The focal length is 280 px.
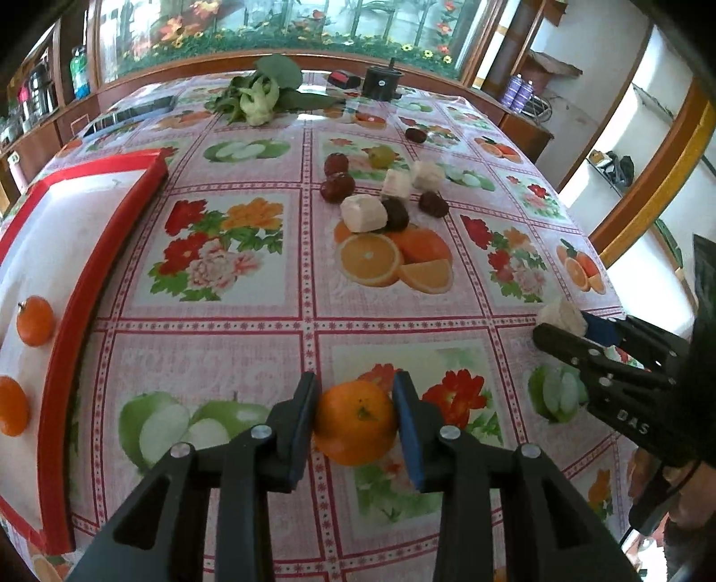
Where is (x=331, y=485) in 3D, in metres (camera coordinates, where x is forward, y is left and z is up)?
(0.105, 0.010, -0.080)

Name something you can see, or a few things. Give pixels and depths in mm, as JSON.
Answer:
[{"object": "desk", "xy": [251, 340], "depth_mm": 132}, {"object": "orange", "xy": [355, 427], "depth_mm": 93}]

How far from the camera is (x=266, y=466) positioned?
67mm

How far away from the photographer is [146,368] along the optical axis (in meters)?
0.110

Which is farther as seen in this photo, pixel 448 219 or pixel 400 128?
pixel 400 128

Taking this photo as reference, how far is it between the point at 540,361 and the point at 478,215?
148 millimetres

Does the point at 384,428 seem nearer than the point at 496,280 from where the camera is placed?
Yes

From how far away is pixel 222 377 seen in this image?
0.120 meters

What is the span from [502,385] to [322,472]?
0.118 m

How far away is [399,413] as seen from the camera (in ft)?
0.322

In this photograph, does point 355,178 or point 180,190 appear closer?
point 180,190

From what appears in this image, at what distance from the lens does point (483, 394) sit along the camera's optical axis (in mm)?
144

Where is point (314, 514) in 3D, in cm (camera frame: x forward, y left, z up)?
(9.6, 1.8, -9.1)

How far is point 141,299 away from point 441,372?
7.13 inches

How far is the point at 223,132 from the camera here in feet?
0.766

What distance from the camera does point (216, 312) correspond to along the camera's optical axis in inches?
5.32

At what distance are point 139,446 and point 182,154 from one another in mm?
257

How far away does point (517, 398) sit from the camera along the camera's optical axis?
147 mm
